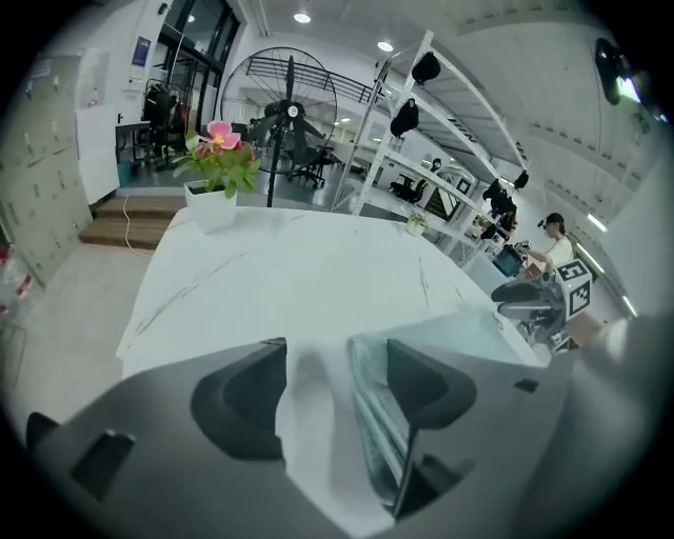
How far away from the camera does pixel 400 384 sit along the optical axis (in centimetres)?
6.8

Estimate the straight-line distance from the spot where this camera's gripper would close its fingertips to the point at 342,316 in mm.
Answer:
73

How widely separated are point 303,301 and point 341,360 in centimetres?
7.7

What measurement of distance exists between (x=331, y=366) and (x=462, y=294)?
364 millimetres

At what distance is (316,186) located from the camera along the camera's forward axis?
2.31 m

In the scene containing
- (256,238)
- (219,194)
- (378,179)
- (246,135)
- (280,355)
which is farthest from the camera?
(378,179)

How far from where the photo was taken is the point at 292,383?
11.3 centimetres

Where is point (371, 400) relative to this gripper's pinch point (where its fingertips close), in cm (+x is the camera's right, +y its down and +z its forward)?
(2.4, 6.8, 0.6)

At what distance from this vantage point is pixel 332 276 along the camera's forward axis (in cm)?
22.9

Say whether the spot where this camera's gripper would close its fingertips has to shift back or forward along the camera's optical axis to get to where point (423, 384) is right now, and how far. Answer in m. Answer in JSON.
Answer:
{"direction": "back", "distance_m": 0.058}

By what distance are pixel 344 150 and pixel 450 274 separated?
194.9 cm

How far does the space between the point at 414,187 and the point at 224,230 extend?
3.24m

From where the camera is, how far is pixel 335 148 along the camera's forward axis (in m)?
1.89

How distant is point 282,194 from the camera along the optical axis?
1787mm

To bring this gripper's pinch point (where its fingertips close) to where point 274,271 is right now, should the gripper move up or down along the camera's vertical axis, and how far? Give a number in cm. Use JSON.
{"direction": "up", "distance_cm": 4.7}

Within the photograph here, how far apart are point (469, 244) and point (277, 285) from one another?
8.135 ft

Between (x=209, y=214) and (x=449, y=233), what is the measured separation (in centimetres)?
204.9

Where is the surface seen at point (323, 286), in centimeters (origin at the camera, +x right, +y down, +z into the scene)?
(-1.6, 2.7, 20.9)

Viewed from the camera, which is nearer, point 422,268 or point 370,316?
point 370,316

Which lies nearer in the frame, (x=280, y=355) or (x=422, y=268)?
(x=280, y=355)

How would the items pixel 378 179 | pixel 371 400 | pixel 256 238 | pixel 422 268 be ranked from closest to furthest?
1. pixel 371 400
2. pixel 256 238
3. pixel 422 268
4. pixel 378 179

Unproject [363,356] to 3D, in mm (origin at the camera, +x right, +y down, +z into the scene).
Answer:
(28, 93, 149)

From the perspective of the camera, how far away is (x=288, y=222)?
12.06 inches

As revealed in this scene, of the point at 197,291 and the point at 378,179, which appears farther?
the point at 378,179

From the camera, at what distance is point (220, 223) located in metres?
0.21

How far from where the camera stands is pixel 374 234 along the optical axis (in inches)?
15.72

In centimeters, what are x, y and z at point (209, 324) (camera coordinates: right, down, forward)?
(-12.0, 5.5, 12.2)
